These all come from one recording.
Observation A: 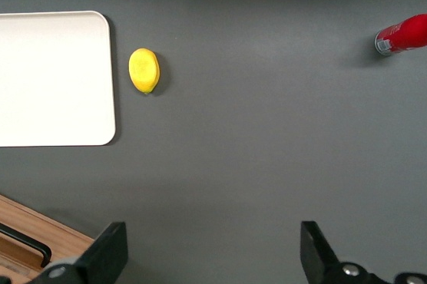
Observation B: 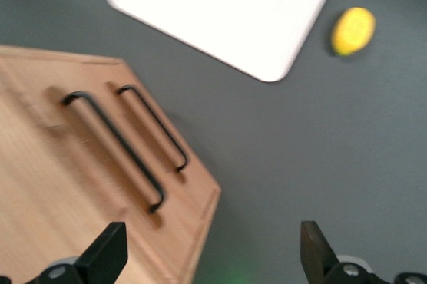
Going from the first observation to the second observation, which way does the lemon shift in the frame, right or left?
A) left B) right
B
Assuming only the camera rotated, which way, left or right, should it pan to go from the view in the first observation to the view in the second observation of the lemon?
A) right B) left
B
